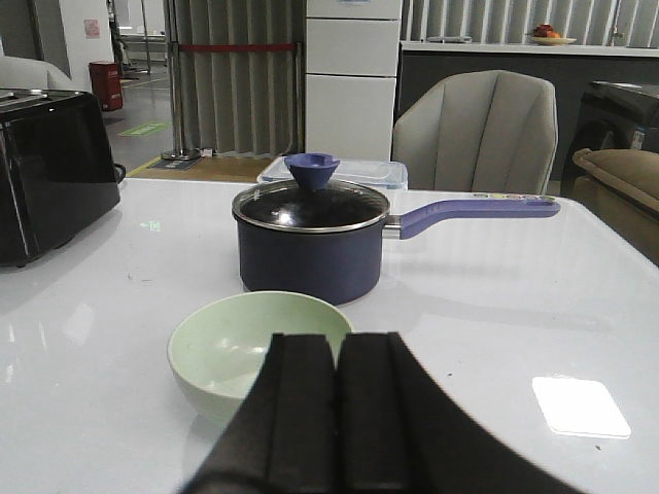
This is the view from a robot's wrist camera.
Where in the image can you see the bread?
I'd need a view that shows the bread, and this one doesn't.
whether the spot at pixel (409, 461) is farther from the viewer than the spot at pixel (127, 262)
no
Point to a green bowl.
(242, 349)
